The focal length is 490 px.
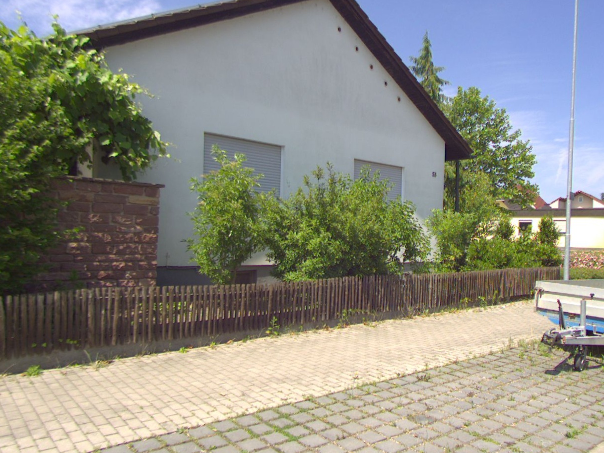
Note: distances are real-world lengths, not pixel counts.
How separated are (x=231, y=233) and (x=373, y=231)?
7.56 feet

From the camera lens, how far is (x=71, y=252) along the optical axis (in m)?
7.04

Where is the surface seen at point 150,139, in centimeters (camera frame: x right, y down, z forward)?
(-243, -134, 812)

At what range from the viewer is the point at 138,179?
868cm

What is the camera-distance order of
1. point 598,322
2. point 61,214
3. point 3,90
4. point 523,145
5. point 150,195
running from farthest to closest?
point 523,145 → point 150,195 → point 61,214 → point 598,322 → point 3,90

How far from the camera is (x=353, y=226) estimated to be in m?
7.78

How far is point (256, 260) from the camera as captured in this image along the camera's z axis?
399 inches

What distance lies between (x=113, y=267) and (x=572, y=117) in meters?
12.0

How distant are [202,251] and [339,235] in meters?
2.23

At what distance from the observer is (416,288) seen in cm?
883

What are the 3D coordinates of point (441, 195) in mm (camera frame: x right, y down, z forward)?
(4953, -1068, 17291)

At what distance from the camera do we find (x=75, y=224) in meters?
7.03

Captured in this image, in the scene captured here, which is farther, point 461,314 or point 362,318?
point 461,314

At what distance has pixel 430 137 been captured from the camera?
13678 mm

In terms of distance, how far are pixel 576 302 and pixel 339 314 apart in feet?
11.0

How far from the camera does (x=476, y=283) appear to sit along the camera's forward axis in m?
10.0

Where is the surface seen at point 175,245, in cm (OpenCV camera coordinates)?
(-230, 35, 908)

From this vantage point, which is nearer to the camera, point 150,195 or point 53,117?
point 53,117

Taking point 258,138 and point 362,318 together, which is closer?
point 362,318

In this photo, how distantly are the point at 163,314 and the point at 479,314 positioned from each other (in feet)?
18.8

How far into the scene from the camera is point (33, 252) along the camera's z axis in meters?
5.51

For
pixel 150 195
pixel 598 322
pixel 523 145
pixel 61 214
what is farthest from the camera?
pixel 523 145

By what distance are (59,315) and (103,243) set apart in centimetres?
138
